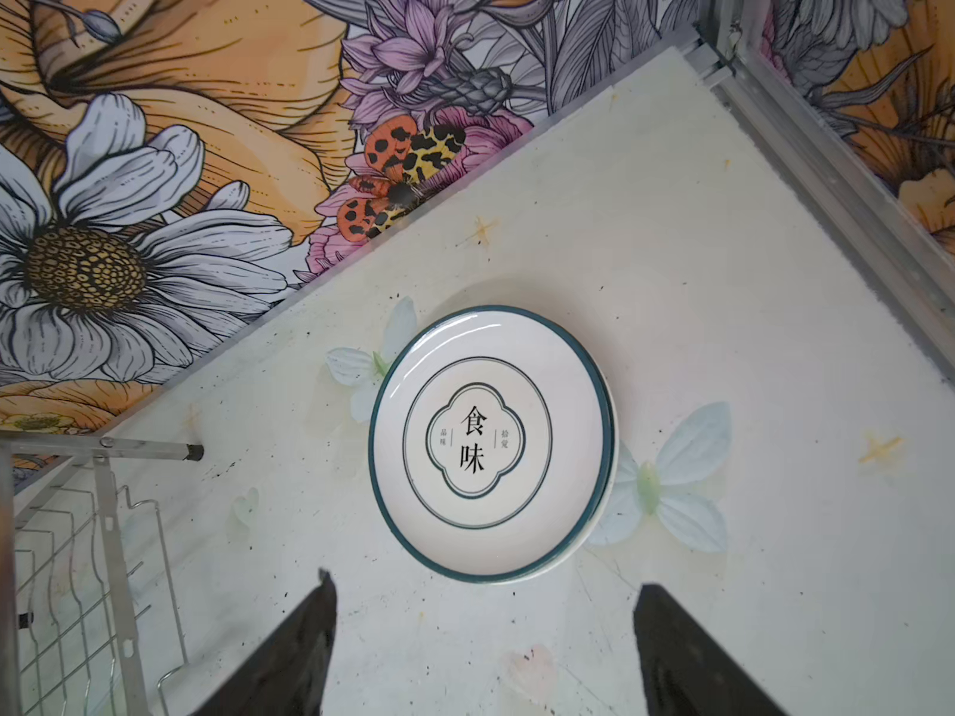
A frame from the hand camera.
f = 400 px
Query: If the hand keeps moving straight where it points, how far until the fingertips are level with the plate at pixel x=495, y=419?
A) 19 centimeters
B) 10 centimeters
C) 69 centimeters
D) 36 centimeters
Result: A)
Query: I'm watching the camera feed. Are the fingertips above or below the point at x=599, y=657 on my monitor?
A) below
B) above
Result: B)
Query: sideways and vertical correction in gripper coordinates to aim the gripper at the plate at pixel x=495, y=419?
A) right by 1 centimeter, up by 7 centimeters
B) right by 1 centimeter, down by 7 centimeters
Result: B)
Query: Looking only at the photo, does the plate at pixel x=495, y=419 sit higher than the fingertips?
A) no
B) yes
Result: B)
